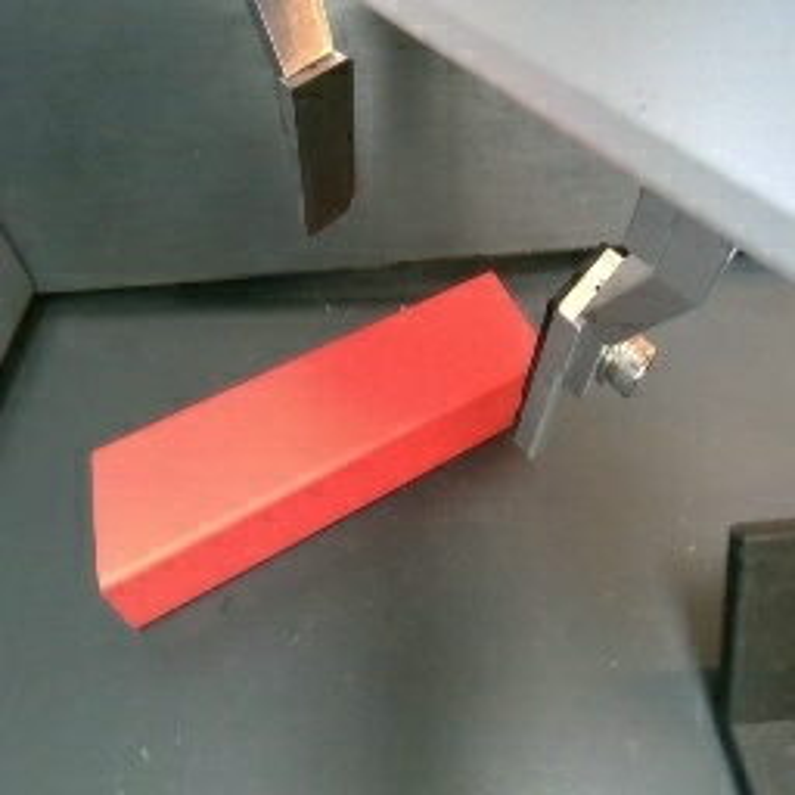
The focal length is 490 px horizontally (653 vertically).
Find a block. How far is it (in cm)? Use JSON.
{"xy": [209, 492], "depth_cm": 14.6}
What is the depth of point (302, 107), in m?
0.145
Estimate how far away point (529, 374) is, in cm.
12.7
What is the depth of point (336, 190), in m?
0.169
